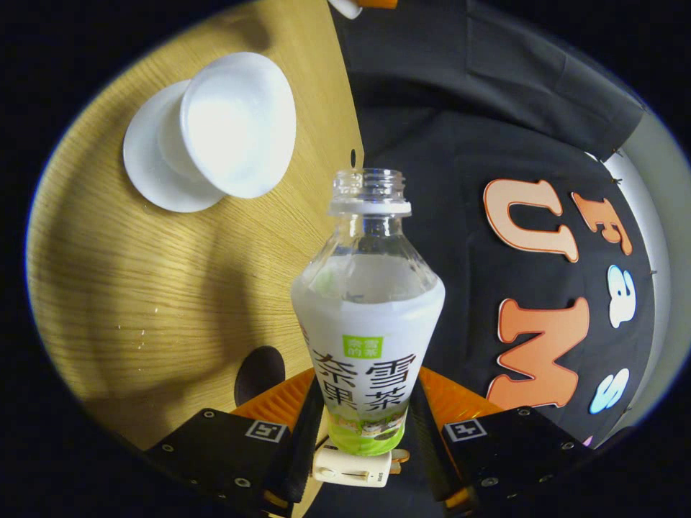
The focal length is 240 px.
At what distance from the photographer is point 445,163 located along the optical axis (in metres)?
0.568

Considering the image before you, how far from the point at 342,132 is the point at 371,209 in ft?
1.420

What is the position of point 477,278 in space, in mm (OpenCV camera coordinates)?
(280, 47, 432)

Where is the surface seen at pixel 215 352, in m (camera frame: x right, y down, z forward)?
(-0.093, 0.073, 0.132)

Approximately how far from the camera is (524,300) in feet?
1.236

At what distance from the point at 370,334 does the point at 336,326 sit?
0.034 ft

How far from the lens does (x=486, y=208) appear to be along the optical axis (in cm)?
48.7

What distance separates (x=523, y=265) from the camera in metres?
0.410

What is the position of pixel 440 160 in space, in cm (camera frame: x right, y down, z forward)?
(26.9, -32.9, 57.6)

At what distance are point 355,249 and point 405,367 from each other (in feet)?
0.174

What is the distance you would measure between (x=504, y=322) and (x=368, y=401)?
0.435 meters

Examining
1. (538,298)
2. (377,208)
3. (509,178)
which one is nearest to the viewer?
(377,208)

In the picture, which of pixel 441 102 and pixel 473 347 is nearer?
pixel 473 347

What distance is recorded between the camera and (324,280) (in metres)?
0.069

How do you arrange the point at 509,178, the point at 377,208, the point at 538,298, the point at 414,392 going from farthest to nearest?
the point at 509,178 > the point at 538,298 > the point at 414,392 > the point at 377,208

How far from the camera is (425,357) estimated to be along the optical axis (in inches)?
15.93

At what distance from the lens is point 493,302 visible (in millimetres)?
400

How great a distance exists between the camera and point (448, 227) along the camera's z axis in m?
0.499

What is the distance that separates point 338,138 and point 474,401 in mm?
463

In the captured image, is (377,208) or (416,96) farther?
(416,96)

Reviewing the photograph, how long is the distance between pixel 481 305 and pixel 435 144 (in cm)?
55.5

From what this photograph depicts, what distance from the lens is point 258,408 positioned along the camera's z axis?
7.5 centimetres

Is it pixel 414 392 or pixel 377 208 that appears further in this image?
pixel 414 392
